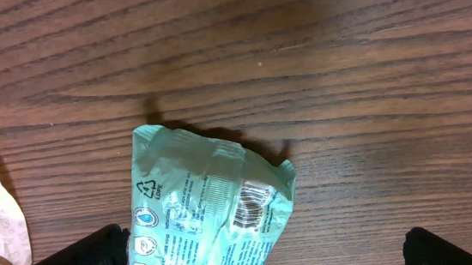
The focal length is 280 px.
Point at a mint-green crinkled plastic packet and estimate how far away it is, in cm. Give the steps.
Location: (206, 221)
Edges: (131, 209), (290, 214)
Size in the image = sqrt((290 - 131)^2 + (214 - 209)^2) = 159 px
True size ≈ 7.7 cm
Distance = focal length * true size / size in the image = 280 * 7.7 / 159 = 13.6 cm
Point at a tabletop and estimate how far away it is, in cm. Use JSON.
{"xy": [387, 114], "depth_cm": 13.1}
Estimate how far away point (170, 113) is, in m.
0.13
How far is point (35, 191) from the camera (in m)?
0.16
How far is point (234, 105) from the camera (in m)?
0.13
